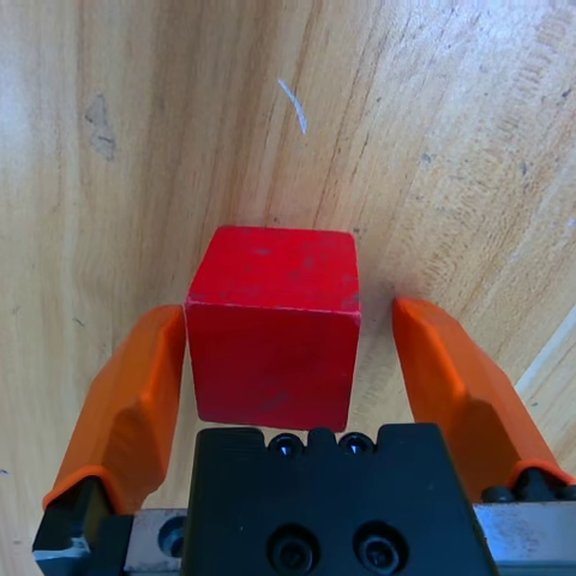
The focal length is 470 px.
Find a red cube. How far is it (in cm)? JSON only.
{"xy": [273, 327], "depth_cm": 10.4}
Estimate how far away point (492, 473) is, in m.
0.092
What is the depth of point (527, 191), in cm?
12.3
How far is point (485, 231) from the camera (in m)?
0.131
